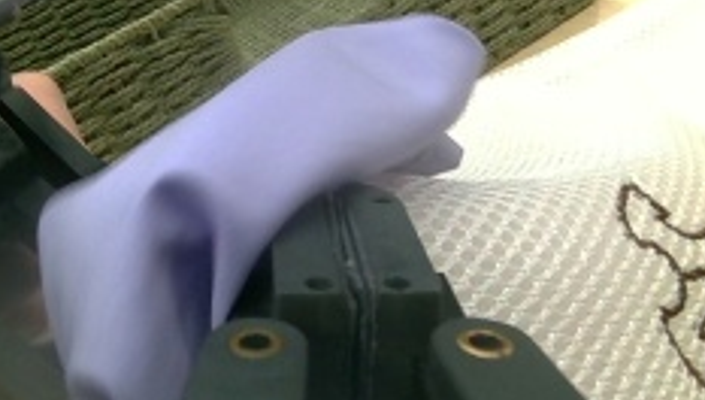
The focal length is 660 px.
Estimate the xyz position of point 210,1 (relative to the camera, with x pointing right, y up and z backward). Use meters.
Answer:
(-0.065, 0.090, -0.292)

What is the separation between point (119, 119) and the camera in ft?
0.952

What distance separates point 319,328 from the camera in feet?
0.269

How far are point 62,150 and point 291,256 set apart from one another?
0.321 feet

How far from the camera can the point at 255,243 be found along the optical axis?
9.4 cm

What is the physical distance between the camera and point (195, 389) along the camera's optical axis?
0.064 meters

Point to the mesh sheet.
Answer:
(612, 137)

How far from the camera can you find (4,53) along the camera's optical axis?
468mm

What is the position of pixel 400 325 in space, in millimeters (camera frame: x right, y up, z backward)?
(6, -16, -83)

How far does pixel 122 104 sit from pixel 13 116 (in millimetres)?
133

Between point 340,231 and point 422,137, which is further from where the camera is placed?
point 422,137

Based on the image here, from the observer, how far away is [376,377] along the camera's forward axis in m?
0.084

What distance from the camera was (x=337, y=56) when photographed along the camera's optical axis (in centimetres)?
13.2

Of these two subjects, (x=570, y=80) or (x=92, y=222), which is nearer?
(x=92, y=222)

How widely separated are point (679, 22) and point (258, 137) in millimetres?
338

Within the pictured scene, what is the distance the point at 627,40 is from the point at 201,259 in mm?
339

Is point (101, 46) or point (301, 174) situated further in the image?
point (101, 46)

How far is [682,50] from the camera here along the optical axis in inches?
14.09
